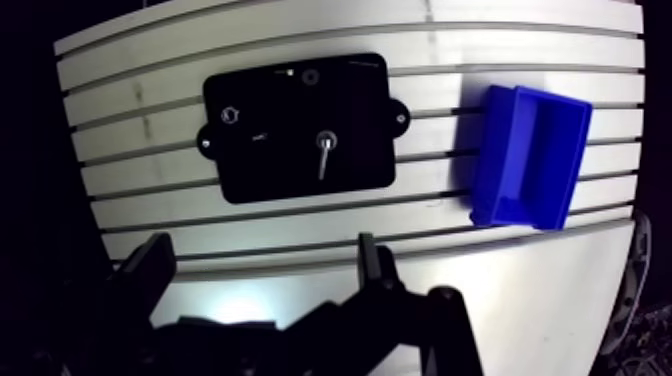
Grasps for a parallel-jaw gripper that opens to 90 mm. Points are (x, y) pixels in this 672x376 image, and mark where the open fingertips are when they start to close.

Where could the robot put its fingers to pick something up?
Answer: [[469, 169], [513, 165]]

